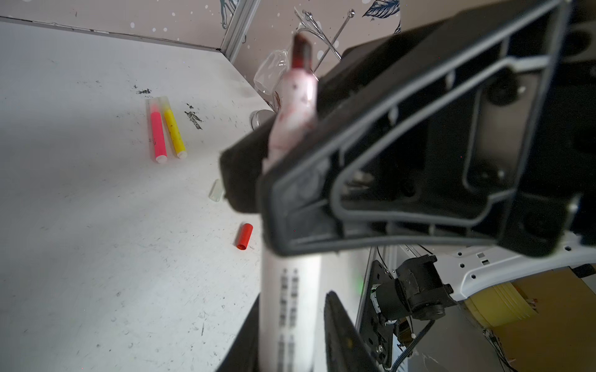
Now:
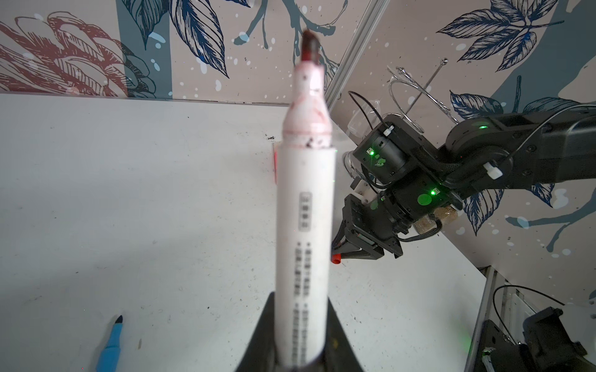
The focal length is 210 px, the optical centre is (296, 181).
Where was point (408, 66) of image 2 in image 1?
[317, 13]
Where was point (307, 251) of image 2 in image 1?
moved
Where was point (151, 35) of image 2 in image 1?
out of view
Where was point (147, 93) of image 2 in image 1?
out of view
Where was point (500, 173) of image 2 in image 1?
moved
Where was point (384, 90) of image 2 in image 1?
[292, 39]
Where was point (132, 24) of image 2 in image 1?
out of view
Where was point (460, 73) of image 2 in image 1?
[364, 29]
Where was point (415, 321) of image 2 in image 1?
[321, 282]
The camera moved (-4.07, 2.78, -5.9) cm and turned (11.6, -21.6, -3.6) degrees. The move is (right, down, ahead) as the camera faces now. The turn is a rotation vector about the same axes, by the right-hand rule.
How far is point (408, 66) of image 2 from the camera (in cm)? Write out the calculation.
Same point in image 1: (317, 13)
Lens distortion: small, but non-square pixels can throw off triangulation
Depth ~ 63.5 cm
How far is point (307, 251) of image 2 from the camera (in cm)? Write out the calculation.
Same point in image 1: it moved, so can't triangulate
Depth ~ 5.3 cm
